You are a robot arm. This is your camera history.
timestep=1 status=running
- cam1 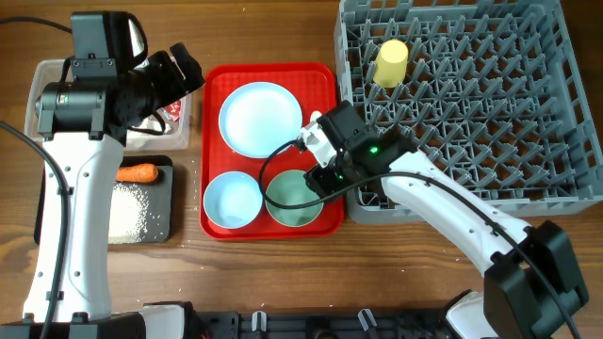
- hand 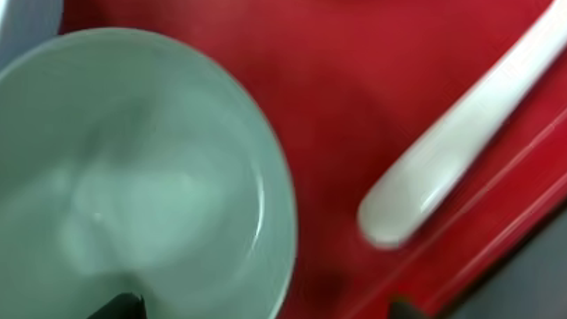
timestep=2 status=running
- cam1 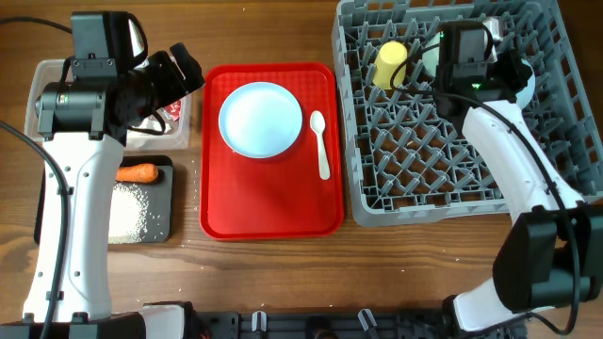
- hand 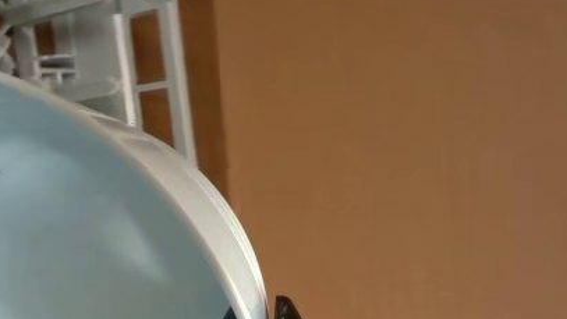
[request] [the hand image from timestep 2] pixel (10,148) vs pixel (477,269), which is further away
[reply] Pixel (477,269)
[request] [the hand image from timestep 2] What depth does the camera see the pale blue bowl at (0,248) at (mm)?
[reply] 116 millimetres
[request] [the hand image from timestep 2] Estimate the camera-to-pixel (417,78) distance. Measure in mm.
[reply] 481 millimetres
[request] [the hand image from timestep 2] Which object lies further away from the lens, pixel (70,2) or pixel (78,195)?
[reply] Pixel (70,2)
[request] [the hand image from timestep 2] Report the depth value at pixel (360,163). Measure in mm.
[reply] 509 millimetres
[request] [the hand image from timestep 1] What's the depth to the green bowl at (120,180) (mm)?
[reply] 184 millimetres
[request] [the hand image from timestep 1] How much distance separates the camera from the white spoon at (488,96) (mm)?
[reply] 160 millimetres
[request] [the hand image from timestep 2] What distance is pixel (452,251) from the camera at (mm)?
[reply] 485 millimetres
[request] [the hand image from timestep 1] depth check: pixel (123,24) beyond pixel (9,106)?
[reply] Yes
